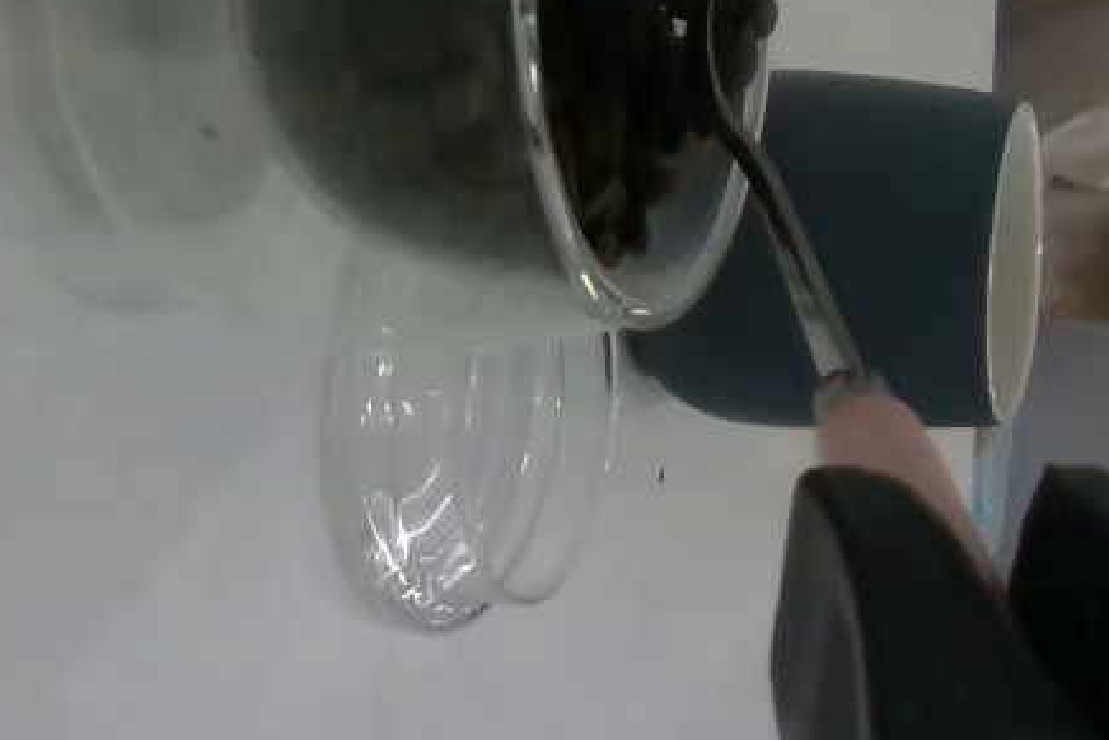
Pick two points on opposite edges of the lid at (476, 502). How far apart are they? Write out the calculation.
True size ≈ 5.9 cm
Edge pixels: (465, 352), (485, 608)
Size in pixels = √((485 − 465)² + (608 − 352)²) = 257 px
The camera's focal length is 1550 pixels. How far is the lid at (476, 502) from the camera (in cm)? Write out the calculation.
Distance from the camera = focal length × true size ÷ size in pixels = 1550 × 5.9 ÷ 257 = 35.6 cm
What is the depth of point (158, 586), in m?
0.25
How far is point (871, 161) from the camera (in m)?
0.37
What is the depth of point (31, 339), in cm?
22.1
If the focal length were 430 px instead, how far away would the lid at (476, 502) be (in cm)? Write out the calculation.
Distance from the camera = focal length × true size ÷ size in pixels = 430 × 5.9 ÷ 257 = 9.9 cm
